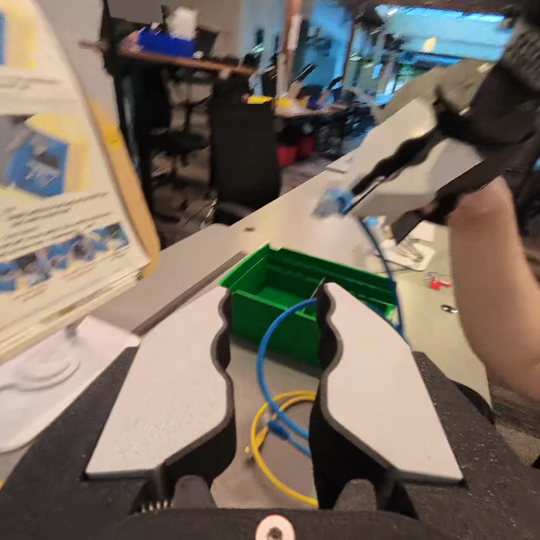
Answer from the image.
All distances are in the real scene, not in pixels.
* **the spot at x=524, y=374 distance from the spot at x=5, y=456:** 61.0 cm.
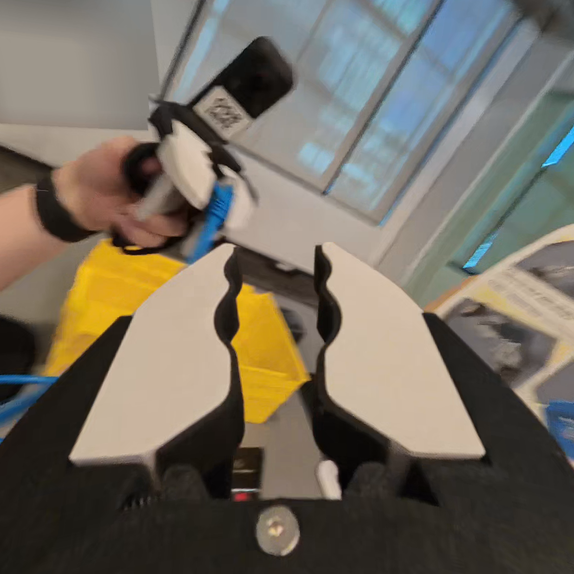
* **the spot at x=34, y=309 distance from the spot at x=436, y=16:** 352.0 cm.
